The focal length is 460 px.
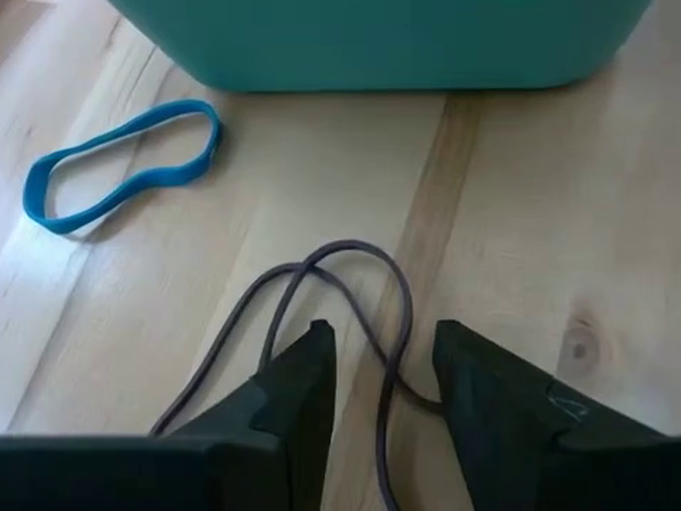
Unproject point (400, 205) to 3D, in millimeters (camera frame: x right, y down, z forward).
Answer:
(16, -14, 126)

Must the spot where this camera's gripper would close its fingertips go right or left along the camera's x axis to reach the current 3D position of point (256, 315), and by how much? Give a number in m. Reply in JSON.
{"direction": "left", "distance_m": 0.034}

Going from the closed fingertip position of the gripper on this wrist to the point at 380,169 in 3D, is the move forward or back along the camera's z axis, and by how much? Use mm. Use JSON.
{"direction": "forward", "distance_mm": 22}

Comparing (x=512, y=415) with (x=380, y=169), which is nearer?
(x=512, y=415)

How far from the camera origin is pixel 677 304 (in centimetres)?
10.1

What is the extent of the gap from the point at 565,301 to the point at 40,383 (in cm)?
14.6

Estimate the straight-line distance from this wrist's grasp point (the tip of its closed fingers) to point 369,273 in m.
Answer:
0.020

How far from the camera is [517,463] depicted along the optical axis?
6.6 cm

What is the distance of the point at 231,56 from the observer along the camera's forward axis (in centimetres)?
12.5

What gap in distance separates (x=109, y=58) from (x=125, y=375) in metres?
0.123

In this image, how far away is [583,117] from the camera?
122 mm

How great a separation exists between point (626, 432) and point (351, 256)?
78 millimetres

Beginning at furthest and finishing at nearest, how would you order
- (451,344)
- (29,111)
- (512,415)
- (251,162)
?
1. (29,111)
2. (251,162)
3. (451,344)
4. (512,415)

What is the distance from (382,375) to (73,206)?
0.389 feet

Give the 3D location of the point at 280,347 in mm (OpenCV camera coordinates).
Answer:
(-16, 24, 120)

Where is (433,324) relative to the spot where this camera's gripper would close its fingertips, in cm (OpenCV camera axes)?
(1.1, -0.3, 0.4)

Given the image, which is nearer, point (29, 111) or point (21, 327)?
point (21, 327)

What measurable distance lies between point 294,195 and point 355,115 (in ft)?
0.101

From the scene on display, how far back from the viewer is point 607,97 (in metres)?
0.122

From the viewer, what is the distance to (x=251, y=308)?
0.126 meters

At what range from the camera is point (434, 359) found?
0.357ft

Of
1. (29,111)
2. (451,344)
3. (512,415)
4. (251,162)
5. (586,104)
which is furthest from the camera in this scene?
(29,111)

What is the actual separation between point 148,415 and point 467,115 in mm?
121

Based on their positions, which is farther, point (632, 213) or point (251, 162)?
point (251, 162)

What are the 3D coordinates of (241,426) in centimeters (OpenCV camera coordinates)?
(-1.3, 2.2, 6.0)

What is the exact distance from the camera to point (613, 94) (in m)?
0.122

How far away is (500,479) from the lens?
0.238ft
